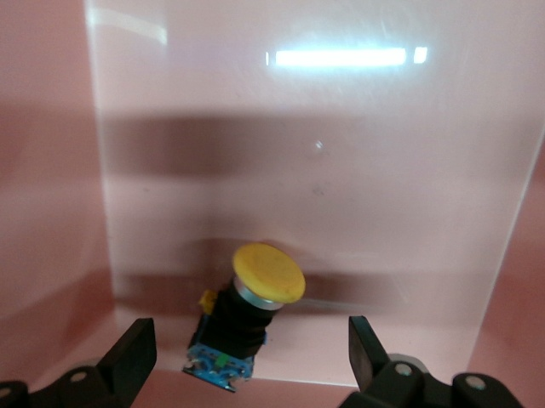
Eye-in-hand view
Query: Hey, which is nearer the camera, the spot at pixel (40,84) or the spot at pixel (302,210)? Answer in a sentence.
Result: In the comparison between the spot at pixel (40,84) and the spot at pixel (302,210), the closer to the camera is the spot at pixel (40,84).
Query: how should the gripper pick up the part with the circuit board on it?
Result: Grip it by the black body and avoid squeezing the blue circuit board.
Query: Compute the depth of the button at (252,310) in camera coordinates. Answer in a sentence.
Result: In this image, the depth of the button at (252,310) is roughly 166 mm.
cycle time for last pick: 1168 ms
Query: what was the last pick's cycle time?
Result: The last pick's cycle time was 1168 ms.
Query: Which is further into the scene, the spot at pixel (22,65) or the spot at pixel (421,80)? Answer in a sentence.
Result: Between the spot at pixel (421,80) and the spot at pixel (22,65), the one that lies farther from the camera is the spot at pixel (421,80).
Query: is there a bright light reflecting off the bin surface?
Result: Yes, there's a bright white reflection on it.
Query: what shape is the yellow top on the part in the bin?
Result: round, like a flat disc
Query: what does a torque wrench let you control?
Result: It lets you control how much torque you put on a fastener.
